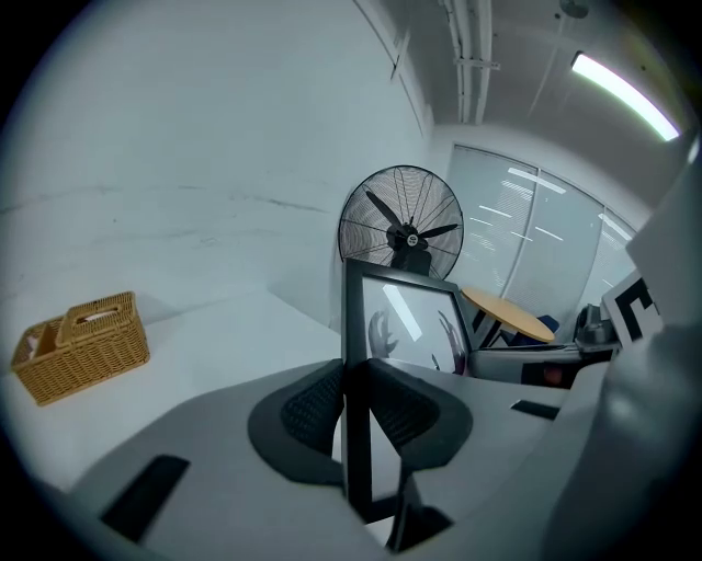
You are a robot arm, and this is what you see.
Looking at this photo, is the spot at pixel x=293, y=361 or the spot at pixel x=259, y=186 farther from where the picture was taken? The spot at pixel x=259, y=186.
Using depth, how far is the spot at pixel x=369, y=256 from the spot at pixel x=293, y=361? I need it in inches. 27.1 inches.
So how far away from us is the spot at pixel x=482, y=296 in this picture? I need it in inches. 53.0 inches.
